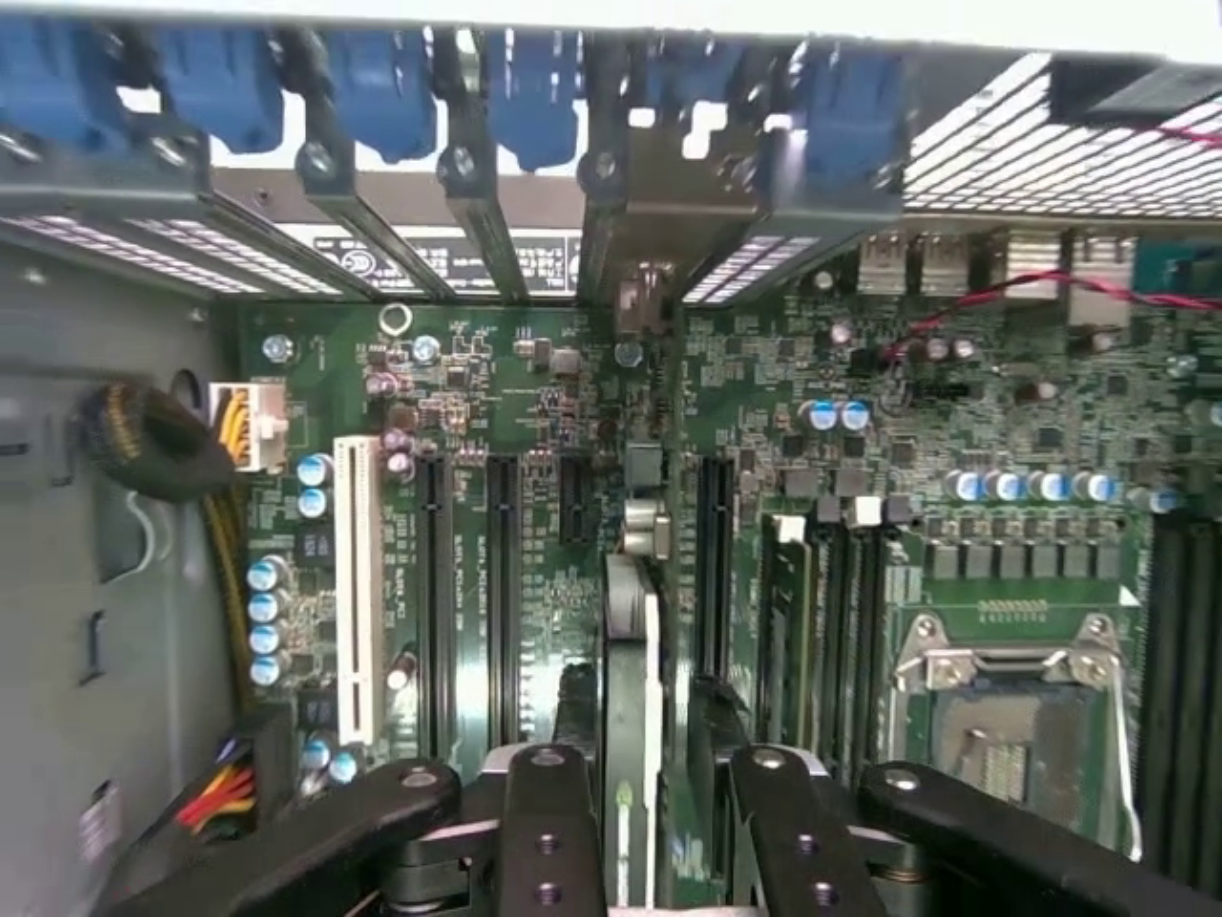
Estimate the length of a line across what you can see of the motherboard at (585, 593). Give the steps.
Physical size ≈ 27.3 cm
Edge pixels: (252, 624), (1151, 543)
Size in pixels = √((1151 − 252)² + (624 − 543)²) = 903 px
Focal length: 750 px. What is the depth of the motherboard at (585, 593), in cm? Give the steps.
Depth = focal length × physical size ÷ size in pixels = 750 × 27.3 ÷ 903 = 22.7 cm
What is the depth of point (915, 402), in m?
0.224
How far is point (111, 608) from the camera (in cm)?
16.6
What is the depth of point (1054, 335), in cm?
22.6
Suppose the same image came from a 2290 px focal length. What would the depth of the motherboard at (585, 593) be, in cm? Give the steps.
Depth = focal length × physical size ÷ size in pixels = 2290 × 27.3 ÷ 903 = 69.2 cm
